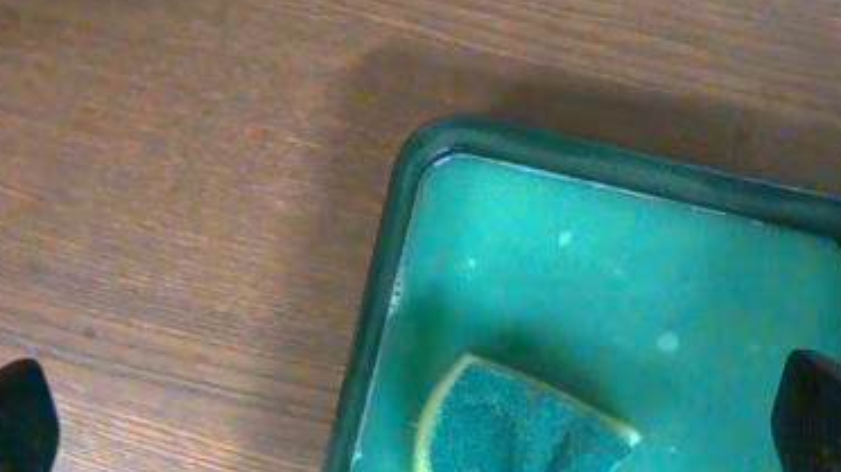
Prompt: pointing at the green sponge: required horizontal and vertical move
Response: right: 1.3 inches; down: 5.1 inches

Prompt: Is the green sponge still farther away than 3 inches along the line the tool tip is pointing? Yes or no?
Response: yes

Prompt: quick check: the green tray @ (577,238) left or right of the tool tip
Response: right

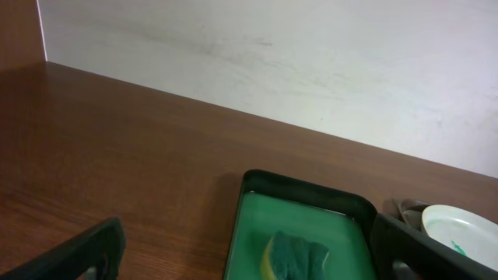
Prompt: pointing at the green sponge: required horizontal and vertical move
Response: right: 1.8 inches; down: 5.9 inches

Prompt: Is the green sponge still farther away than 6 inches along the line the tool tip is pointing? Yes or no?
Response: no

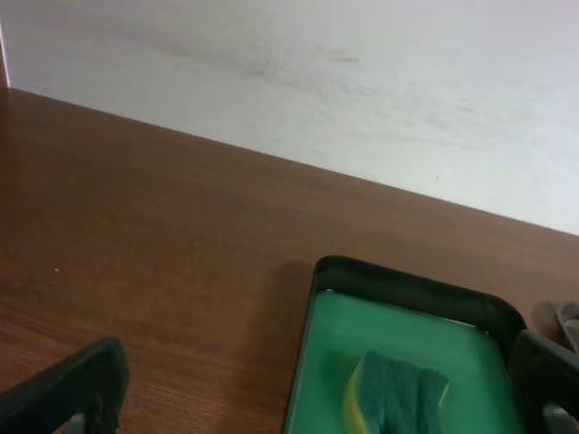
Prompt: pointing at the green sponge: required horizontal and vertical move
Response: right: 1.9 inches; down: 5.7 inches

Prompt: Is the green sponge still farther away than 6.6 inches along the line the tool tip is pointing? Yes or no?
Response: no

